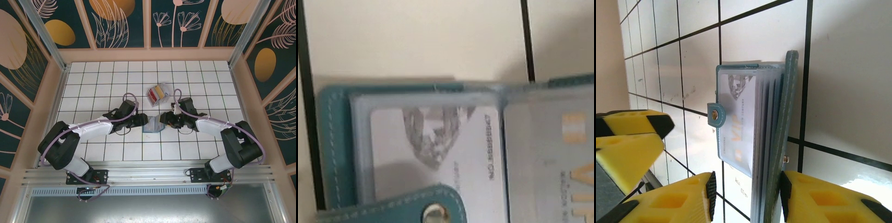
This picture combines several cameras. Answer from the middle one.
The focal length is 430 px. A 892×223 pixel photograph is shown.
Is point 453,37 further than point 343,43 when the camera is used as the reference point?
Yes

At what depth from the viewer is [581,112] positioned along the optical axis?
16.0 centimetres

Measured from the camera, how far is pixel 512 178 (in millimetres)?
174

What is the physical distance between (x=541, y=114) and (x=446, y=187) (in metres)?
0.050

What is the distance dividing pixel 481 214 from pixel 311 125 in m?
0.073

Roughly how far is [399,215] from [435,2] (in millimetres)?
84

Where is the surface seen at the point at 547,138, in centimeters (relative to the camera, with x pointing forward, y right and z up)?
(16.7, 3.9, -1.0)

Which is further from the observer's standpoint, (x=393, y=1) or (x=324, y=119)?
(x=393, y=1)

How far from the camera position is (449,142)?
162 mm

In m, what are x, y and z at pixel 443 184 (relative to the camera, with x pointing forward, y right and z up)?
(0.159, -0.001, -0.027)

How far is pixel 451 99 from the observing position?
164mm

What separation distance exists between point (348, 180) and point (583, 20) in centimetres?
14.4

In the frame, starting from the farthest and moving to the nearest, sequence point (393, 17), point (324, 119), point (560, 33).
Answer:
1. point (560, 33)
2. point (393, 17)
3. point (324, 119)

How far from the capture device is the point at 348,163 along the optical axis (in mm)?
141

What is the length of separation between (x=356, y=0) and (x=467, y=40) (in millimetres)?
48

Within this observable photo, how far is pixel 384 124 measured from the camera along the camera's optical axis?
0.149m

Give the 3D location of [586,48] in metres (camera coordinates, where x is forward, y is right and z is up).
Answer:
(0.218, 0.070, 0.031)

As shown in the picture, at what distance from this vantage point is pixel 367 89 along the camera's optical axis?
149 mm

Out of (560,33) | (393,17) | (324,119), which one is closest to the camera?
(324,119)

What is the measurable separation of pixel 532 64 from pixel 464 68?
38 millimetres

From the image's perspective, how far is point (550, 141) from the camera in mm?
166

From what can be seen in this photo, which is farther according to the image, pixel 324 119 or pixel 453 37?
pixel 453 37

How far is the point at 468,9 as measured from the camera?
0.592ft
